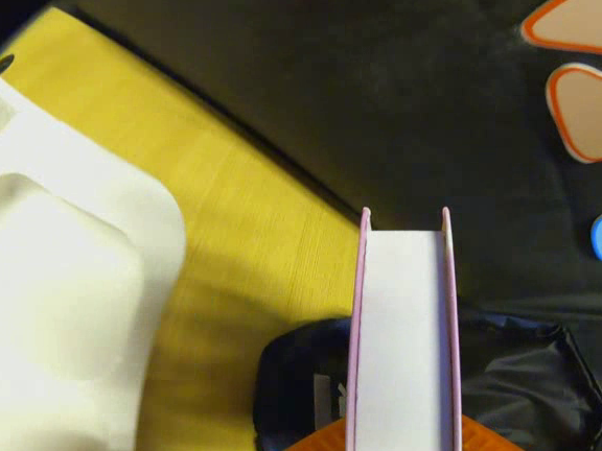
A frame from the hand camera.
Input: which one closer to camera, point (410, 366) or point (190, 245)?
Output: Point (410, 366)
Input: which one closer to camera, point (412, 211) or point (450, 333)?
Output: Point (450, 333)
Input: which one closer to camera, the table @ (245, 240) or point (483, 115)?
Output: Point (483, 115)
Input: which one closer to camera, point (286, 410) or point (334, 341)?
Output: Point (286, 410)
Input: What's the as-the-crow-flies distance from point (410, 366) to the table @ (245, 240)?
Output: 30.4 cm
Input: In three-dimensional space, how far apart are point (450, 333) and point (412, 211)?
Output: 30.4 cm
Input: How far is point (334, 341) away from point (190, 245)?
Output: 19.9 cm
